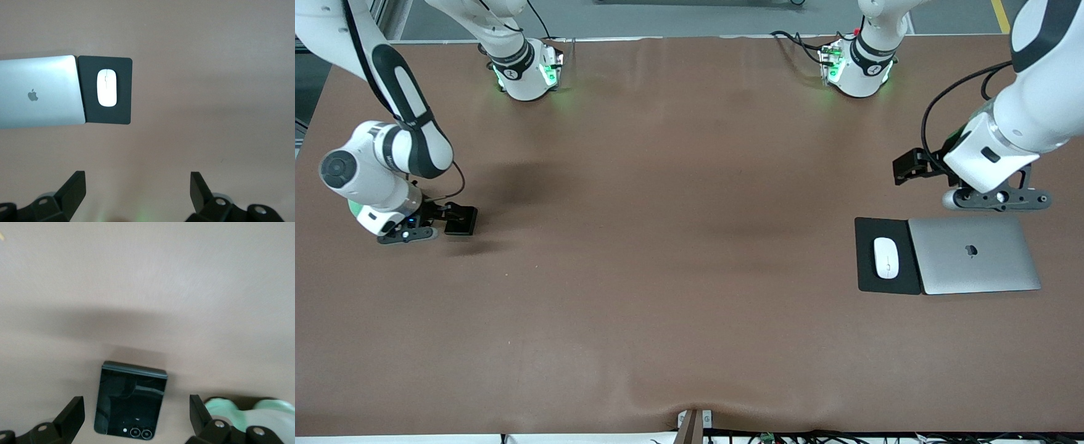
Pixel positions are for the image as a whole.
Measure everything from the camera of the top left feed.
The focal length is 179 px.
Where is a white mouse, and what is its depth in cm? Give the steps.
Position in the image: (106, 86)
Endpoints: (106, 68), (106, 106)
Size in pixels = 106 - 68 = 38 px
Physical size: about 11.4 cm
Depth = focal length * physical size / size in pixels = 179 * 11.4 / 38 = 53.7 cm
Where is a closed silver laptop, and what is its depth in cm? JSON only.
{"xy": [39, 98], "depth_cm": 55.5}
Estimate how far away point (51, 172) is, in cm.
63.2
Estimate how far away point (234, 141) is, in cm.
60.2
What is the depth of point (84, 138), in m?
0.60
